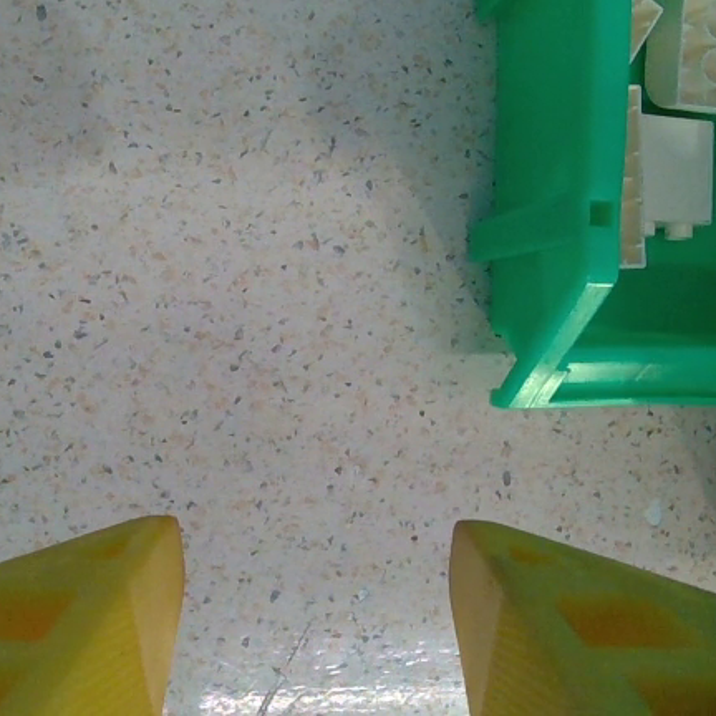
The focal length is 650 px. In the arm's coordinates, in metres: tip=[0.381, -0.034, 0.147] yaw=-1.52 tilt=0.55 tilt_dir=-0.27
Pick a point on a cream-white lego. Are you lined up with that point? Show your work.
Cream-white lego: pixel (701, 52)
Where the gripper would land: (246, 432)
Gap right in the picture ≈ 0.159 m
Gap up in the picture ≈ 0.134 m
Picture right, in the arm's axes = (cos(yaw), sin(yaw)) = (cos(-1.52), sin(-1.52)) = (0.051, -0.999)
Picture up, in the arm's axes = (-sin(yaw), cos(yaw)) = (0.999, 0.051)
Move = gap right × picture right + gap up × picture up = 0.159 × (0.051, -0.999) + 0.134 × (0.999, 0.051) = (0.142, -0.152) m
Goal = tip + move = (0.381, -0.034) + (0.142, -0.152) = (0.523, -0.186) m
Distance to move = √(0.142² + (-0.152)²) = 0.208 m
Lined up (within 0.02 m)? 0.208 ≥ 0.02, so no
